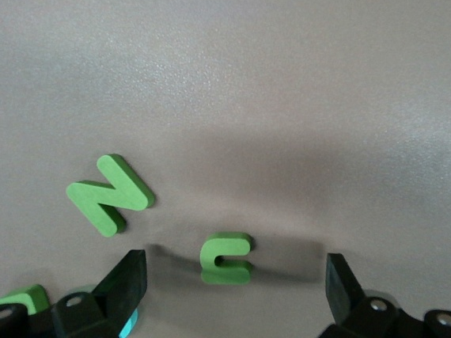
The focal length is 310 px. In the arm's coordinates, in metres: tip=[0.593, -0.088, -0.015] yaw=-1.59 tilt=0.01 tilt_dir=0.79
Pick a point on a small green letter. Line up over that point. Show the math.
Small green letter: at (209, 257)
Spot straight below the gripper: (236, 267)
Error right in the image ≈ -0.011 m
Error up in the image ≈ 0.013 m
Image right, in the arm's axes = (cos(yaw), sin(yaw)) = (cos(-1.59), sin(-1.59)) = (-0.019, -1.000)
Image up, in the arm's axes = (-sin(yaw), cos(yaw)) = (1.000, -0.019)
Move = error right · image right + error up · image up = -0.011 · (-0.019, -1.000) + 0.013 · (1.000, -0.019) = (0.013, 0.011) m
Goal = tip + move = (0.593, -0.088) + (0.013, 0.011) = (0.606, -0.077) m
Length of the move = √(0.013² + 0.011²) = 0.017 m
Lined up before moving (within 0.02 m)? 0.017 < 0.02, so yes
